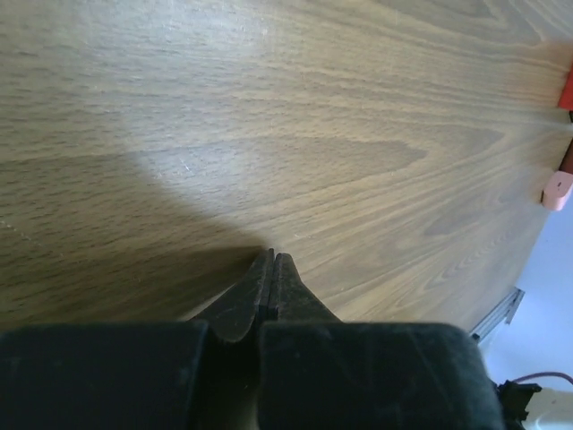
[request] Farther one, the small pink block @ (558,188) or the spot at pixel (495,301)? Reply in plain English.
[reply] Of the small pink block @ (558,188) and the spot at pixel (495,301), the more distant from the viewpoint is the spot at pixel (495,301).
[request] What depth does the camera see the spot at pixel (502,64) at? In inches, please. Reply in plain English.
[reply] The range from the camera to the spot at pixel (502,64) is 9.3 inches.
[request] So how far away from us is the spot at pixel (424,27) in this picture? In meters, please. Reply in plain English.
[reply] The spot at pixel (424,27) lies at roughly 0.161 meters from the camera.
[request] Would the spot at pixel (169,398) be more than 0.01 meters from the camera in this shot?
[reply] yep
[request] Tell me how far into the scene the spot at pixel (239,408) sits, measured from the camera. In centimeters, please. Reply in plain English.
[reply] The camera sees the spot at pixel (239,408) at a depth of 6.3 centimeters.
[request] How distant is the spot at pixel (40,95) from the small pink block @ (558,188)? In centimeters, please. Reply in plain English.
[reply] The small pink block @ (558,188) and the spot at pixel (40,95) sit about 60.8 centimeters from each other.
